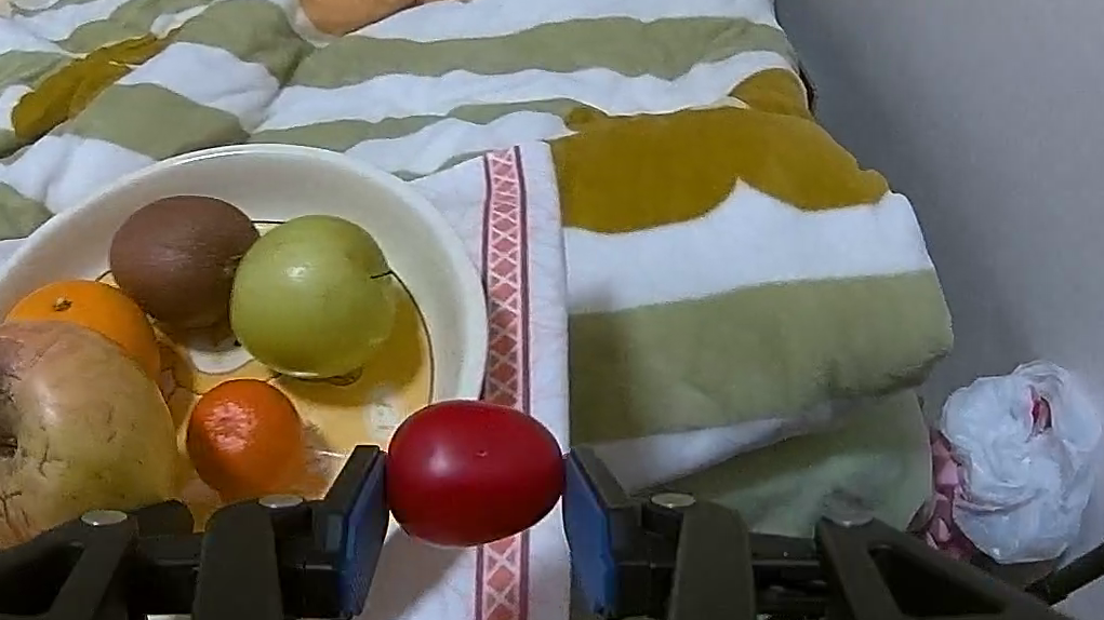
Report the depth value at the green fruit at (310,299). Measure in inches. 9.6 in
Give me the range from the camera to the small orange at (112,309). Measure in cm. 24.9 cm
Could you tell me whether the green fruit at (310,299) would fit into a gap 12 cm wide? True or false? true
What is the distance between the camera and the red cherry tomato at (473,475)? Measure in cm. 13.1 cm
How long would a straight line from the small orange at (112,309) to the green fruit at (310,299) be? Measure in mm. 69 mm
